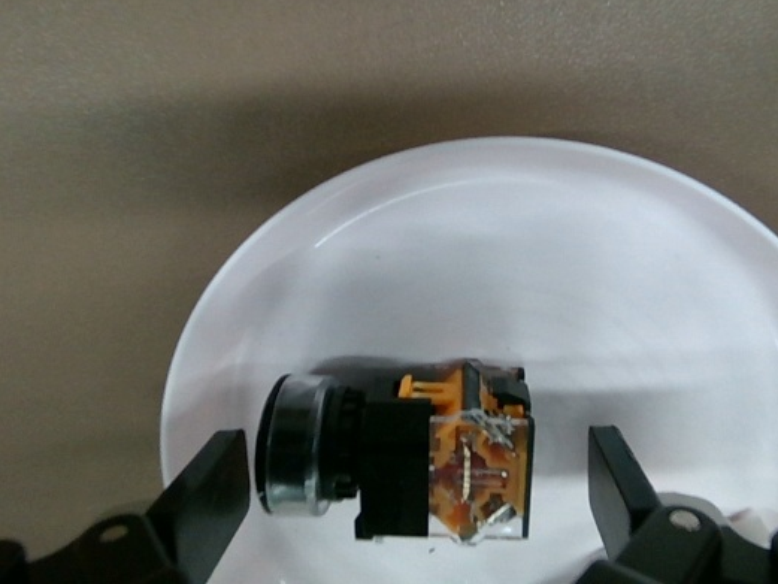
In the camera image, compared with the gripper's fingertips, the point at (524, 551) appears lower.
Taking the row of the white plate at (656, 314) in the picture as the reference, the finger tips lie below it.
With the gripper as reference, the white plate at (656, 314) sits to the right.
